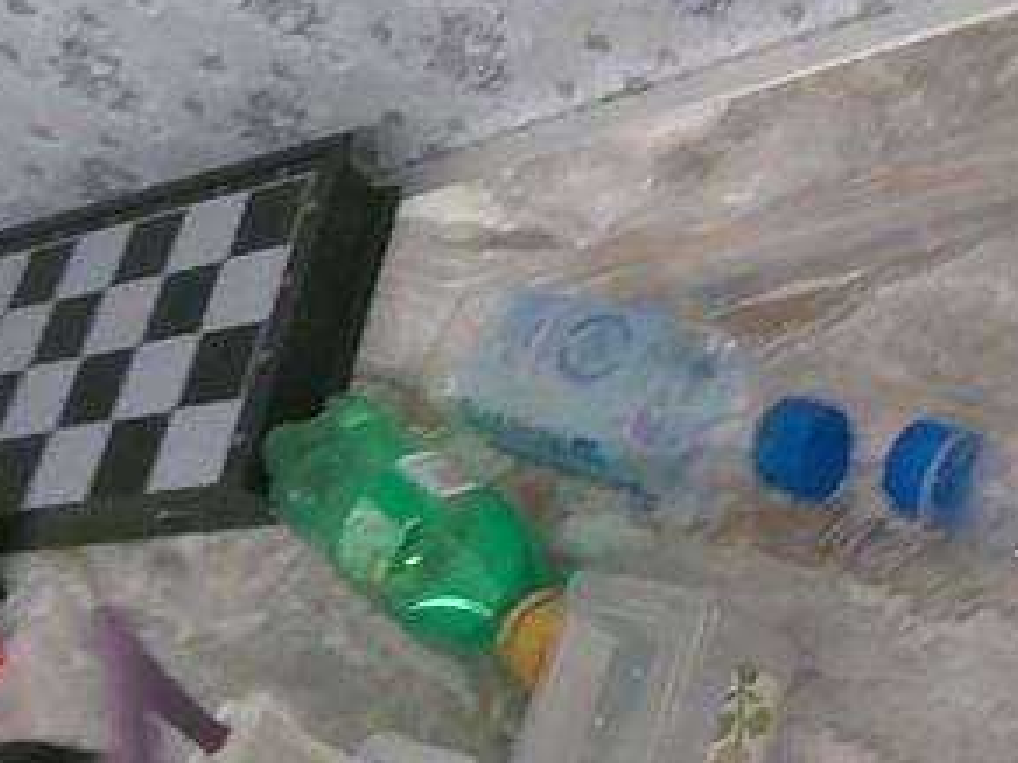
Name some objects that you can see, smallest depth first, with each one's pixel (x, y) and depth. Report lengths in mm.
- clear plastic bottle: [662, 407], 445 mm
- green plastic bottle: [404, 519], 466 mm

